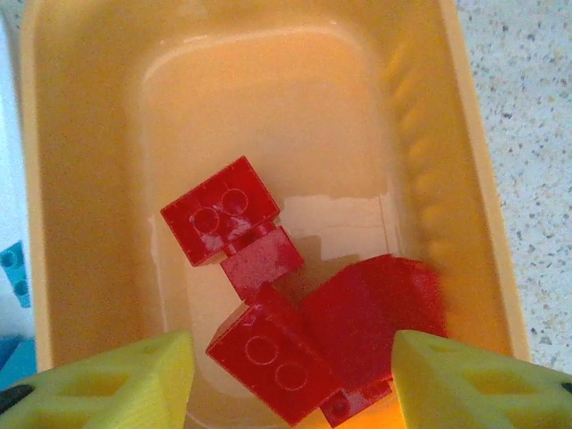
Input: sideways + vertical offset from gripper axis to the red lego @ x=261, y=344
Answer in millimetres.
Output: left: 12 mm and down: 33 mm
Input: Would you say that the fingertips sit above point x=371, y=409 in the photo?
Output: yes
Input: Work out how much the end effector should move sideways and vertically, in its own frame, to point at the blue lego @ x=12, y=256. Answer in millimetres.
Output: left: 140 mm and down: 23 mm
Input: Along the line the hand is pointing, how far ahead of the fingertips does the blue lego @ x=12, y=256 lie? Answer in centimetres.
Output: 7.9 cm
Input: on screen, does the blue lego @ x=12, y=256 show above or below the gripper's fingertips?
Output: above
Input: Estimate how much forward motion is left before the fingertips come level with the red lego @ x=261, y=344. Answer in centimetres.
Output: 3.3 cm
